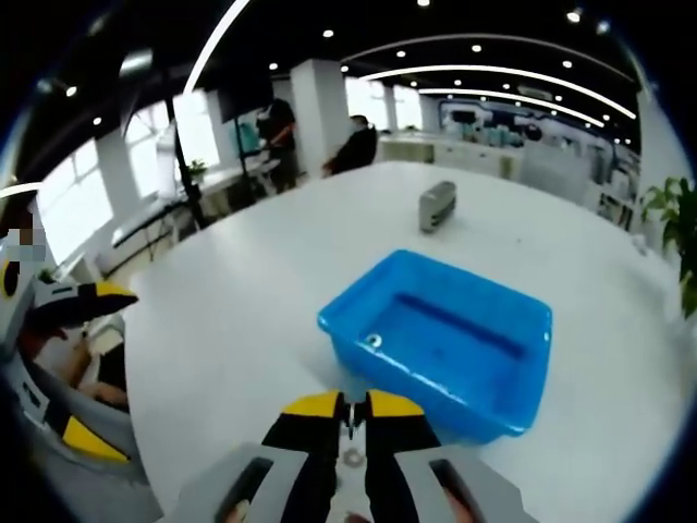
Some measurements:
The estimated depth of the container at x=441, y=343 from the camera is 196 mm.
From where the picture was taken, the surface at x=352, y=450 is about 131 mm away.
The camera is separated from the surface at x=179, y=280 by 345 mm.
